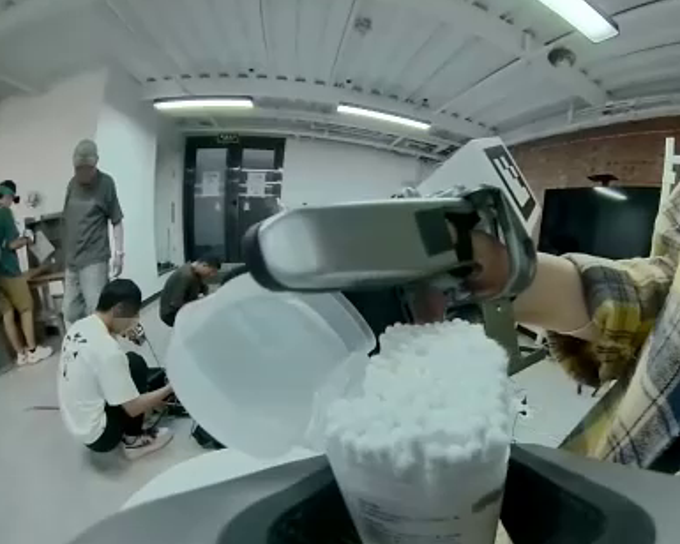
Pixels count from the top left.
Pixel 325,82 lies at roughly 3.21 m from the camera.
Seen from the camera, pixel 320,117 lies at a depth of 4.02 m.
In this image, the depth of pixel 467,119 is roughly 3.52 m.
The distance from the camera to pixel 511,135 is 3.15 m.
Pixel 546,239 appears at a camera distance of 2.08 m.
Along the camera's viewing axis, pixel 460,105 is 3.17 m out.
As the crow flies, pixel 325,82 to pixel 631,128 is 3.42 m.
